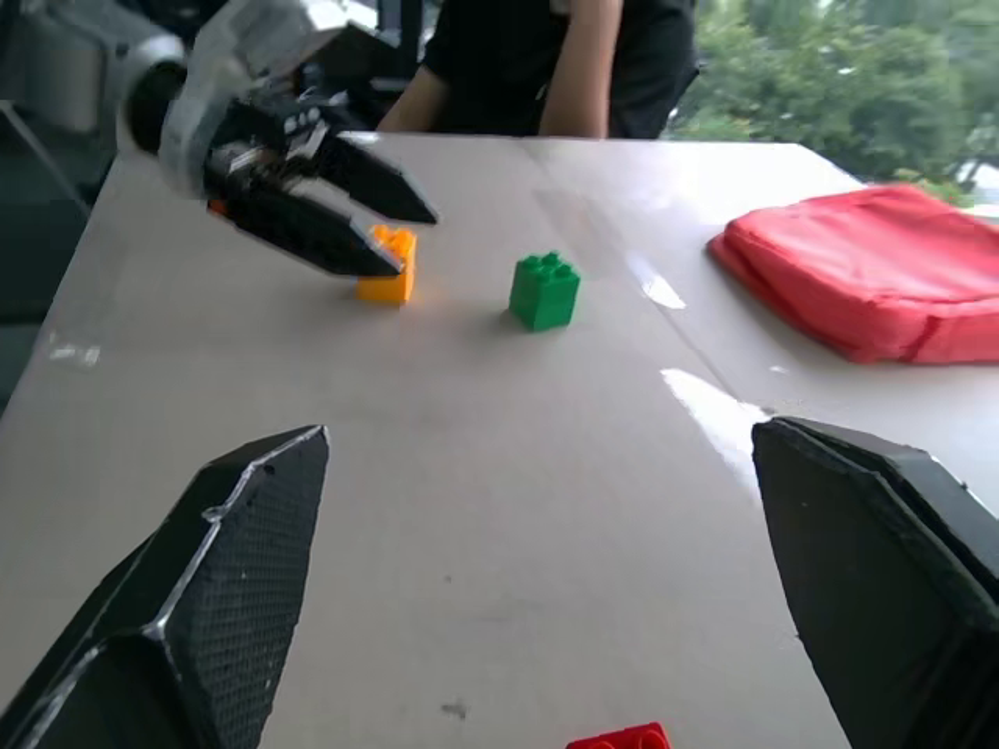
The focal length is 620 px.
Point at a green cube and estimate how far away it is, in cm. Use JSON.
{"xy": [547, 281], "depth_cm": 38.3}
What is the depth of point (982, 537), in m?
0.062
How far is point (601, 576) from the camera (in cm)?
26.1
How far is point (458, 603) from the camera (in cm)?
24.4
